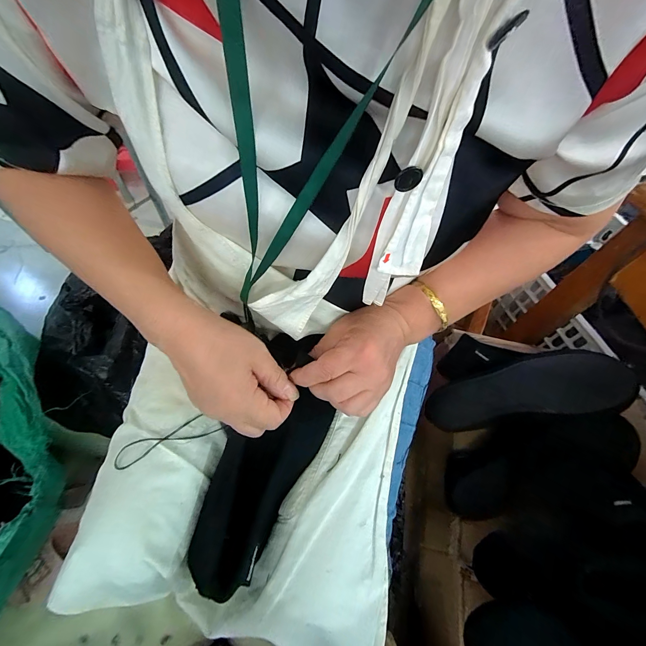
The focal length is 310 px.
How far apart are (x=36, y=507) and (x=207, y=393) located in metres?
0.399

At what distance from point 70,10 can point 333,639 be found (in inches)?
16.86

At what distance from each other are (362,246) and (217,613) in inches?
14.85

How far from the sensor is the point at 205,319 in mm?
245

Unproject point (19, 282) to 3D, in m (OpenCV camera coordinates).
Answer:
(-0.944, -0.125, 0.966)

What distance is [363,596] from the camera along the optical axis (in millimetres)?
254

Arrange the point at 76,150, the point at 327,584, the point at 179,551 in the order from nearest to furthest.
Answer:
1. the point at 76,150
2. the point at 327,584
3. the point at 179,551

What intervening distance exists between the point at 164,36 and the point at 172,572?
382 millimetres

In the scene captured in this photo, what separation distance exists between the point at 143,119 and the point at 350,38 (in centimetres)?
11.9

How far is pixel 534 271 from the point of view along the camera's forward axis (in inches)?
11.73

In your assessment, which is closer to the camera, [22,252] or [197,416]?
[197,416]

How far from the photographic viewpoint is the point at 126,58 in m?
0.152

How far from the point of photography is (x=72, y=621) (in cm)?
55.6

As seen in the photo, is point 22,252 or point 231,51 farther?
point 22,252

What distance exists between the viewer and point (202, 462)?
1.019 feet

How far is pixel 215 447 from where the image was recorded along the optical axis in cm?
32.4

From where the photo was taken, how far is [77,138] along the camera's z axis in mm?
226

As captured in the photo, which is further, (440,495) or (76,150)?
(440,495)

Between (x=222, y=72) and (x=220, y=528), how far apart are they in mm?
325

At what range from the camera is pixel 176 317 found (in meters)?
0.239

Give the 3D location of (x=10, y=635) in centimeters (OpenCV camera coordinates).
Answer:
(-53.0, 52.9, 52.7)

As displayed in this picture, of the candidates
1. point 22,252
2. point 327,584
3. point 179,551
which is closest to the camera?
point 327,584

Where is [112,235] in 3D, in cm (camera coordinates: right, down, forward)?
(-16.9, -7.0, 24.9)
